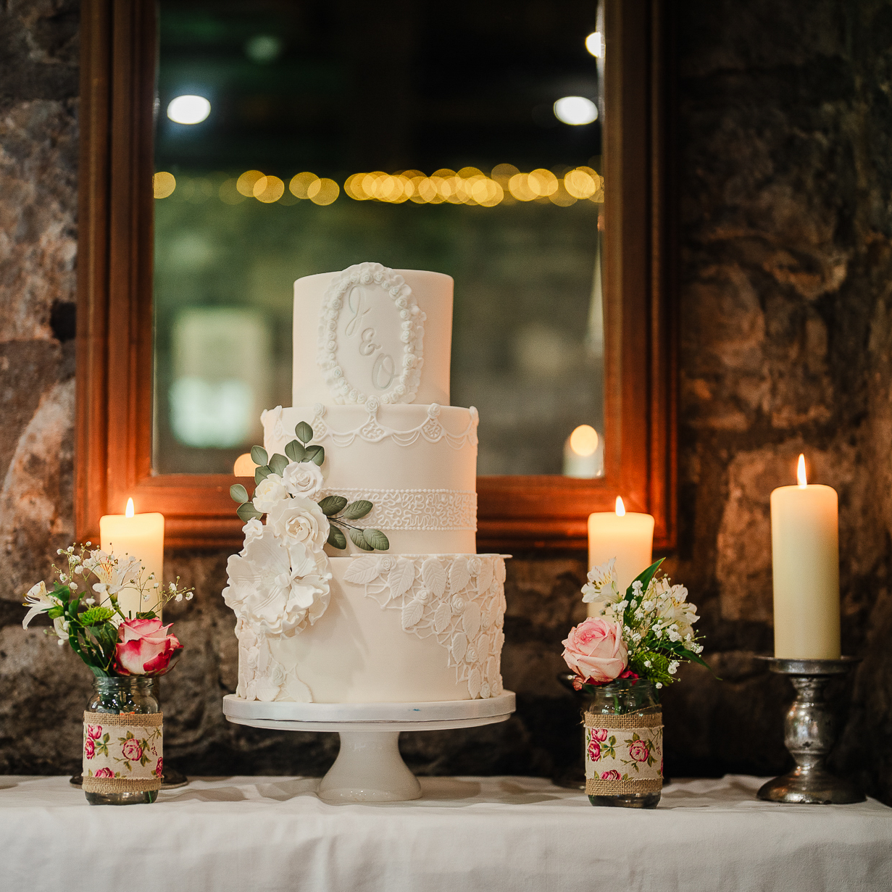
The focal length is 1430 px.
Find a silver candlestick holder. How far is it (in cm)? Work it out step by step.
Location: (811, 736)
Edges: (811, 661), (811, 804)
Apparent span = 804 - 661 = 143 px
Physical span: about 13.0 cm
Distance from the camera = focal length * physical span / apparent span = 1430 * 13.0 / 143 = 130.0 cm
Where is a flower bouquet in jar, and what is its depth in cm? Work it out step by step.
Location: (115, 664)
Edges: (93, 547), (135, 803)
Apparent span = sqrt((135 - 93)^2 + (803 - 547)^2) = 259 px
Physical span: about 22.9 cm
Distance from the camera = focal length * physical span / apparent span = 1430 * 22.9 / 259 = 126.4 cm
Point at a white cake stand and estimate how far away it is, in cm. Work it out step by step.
Location: (369, 738)
Edges: (230, 721), (514, 709)
Apparent span = sqrt((514 - 230)^2 + (721 - 709)^2) = 284 px
Physical span: about 25.1 cm
Distance from the camera = focal length * physical span / apparent span = 1430 * 25.1 / 284 = 126.4 cm
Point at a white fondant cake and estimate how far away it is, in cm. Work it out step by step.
Location: (407, 490)
Edges: (366, 698), (374, 264)
Apparent span = sqrt((374 - 366)^2 + (698 - 264)^2) = 434 px
Physical span: about 38.5 cm
Distance from the camera = focal length * physical span / apparent span = 1430 * 38.5 / 434 = 126.9 cm
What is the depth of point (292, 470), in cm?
125.7
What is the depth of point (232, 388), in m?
1.500
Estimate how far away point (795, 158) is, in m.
1.505
